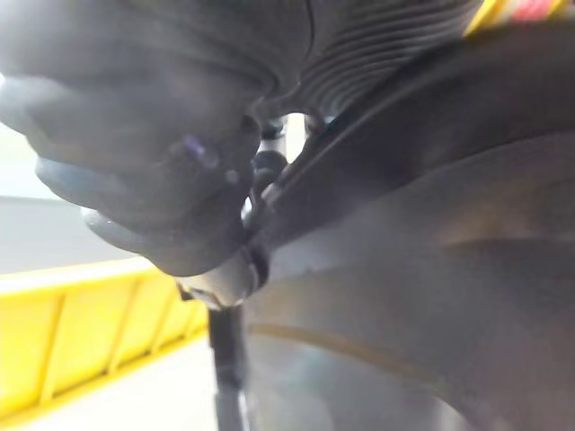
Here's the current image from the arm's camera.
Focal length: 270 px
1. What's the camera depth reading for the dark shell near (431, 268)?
11 centimetres
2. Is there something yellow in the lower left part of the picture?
Yes, there is a yellow surface with ridges there.
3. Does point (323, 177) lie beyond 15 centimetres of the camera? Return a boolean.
false
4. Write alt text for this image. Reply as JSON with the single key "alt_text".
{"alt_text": "Blurry close-up of dark, ribbed and curved parts, with a bright yellow ribbed surface at the lower left."}
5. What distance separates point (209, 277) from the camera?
9 centimetres
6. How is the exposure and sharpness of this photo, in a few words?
Overexposed background, blurry overall
